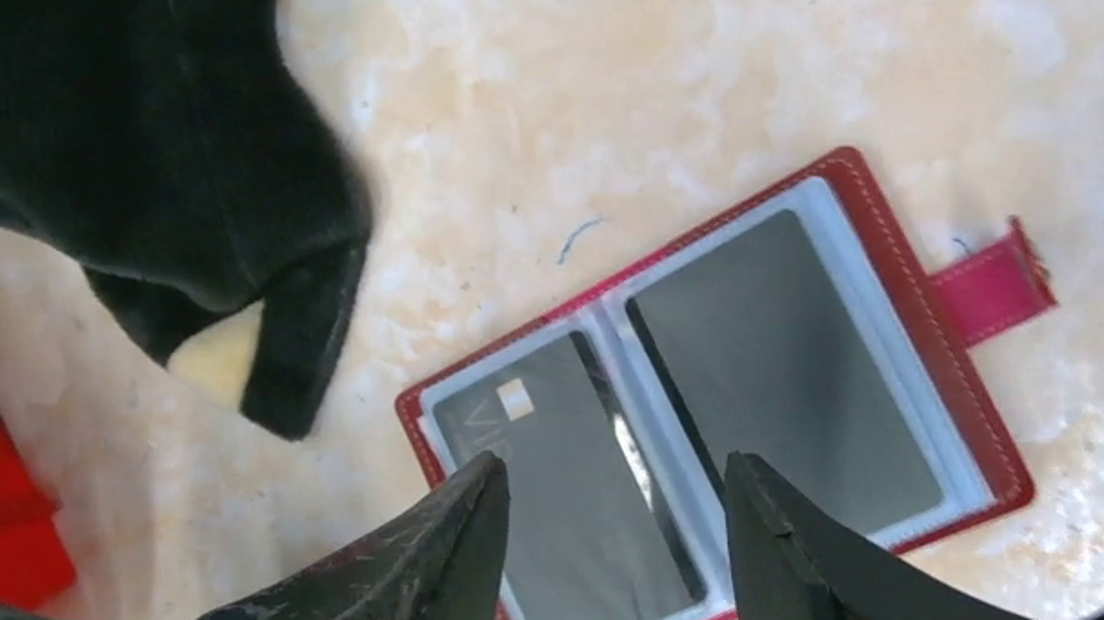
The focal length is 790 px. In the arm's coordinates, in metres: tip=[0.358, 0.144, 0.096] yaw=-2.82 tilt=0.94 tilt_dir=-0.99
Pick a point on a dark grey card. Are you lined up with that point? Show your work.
Dark grey card: at (761, 357)
Where the gripper would land, going straight down: (706, 440)
Error right in the picture ≈ 0.015 m
Error up in the picture ≈ 0.022 m
Picture right, in the arm's axes = (cos(yaw), sin(yaw)) = (cos(-2.82), sin(-2.82)) = (-0.949, -0.316)
Picture up, in the arm's axes = (-sin(yaw), cos(yaw)) = (0.316, -0.949)
Move = error right · picture right + error up · picture up = 0.015 · (-0.949, -0.316) + 0.022 · (0.316, -0.949) = (-0.007, -0.026) m
New position = tip + move = (0.358, 0.144) + (-0.007, -0.026) = (0.351, 0.118) m
Distance to move = √((-0.007)² + (-0.026)²) = 0.027 m
Lined up (within 0.02 m)? 0.027 ≥ 0.02, so no
